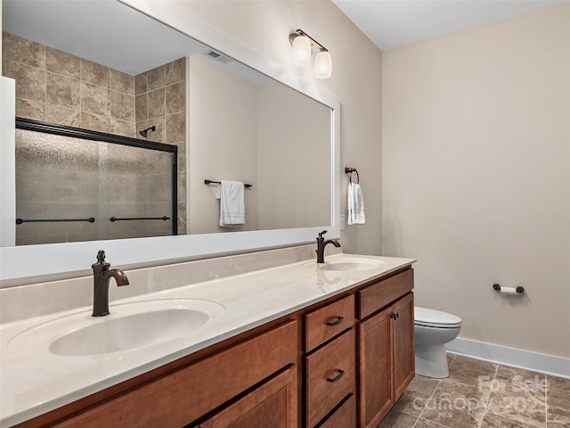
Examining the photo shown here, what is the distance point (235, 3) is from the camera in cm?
167

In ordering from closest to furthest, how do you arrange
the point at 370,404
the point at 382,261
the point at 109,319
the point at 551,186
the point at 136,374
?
the point at 136,374 < the point at 109,319 < the point at 370,404 < the point at 382,261 < the point at 551,186

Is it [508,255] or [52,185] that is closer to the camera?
[52,185]

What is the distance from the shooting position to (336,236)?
2.43 metres

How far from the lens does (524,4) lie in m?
2.42

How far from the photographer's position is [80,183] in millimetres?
1087

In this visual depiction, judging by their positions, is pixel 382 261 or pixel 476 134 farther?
pixel 476 134

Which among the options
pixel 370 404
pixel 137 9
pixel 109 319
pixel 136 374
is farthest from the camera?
pixel 370 404

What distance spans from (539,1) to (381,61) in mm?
1146

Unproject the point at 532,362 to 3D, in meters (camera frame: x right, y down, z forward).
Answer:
(1.76, 1.06, 2.53)

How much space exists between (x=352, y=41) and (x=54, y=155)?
229 centimetres

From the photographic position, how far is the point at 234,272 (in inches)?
63.1

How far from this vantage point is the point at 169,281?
1.31 meters

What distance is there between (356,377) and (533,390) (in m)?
1.52

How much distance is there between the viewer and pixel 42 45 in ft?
3.38

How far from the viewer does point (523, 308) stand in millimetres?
2582

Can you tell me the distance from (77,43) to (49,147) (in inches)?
13.8

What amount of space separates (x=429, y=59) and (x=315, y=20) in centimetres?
121

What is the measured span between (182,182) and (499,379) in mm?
2433

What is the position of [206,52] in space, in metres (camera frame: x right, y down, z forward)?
(-0.34, -0.69, 1.52)

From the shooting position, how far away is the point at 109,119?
3.82 feet

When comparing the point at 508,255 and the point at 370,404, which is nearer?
the point at 370,404

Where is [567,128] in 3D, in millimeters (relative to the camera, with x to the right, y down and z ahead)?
(1919, -577, 2414)
